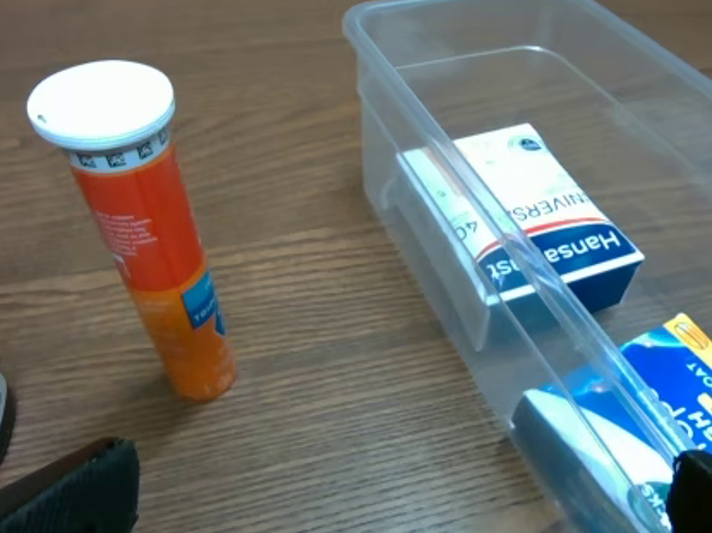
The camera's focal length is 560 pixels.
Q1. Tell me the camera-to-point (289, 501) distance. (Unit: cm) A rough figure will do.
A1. 21

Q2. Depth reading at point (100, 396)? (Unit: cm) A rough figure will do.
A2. 24

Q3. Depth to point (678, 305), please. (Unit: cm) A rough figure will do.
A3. 27

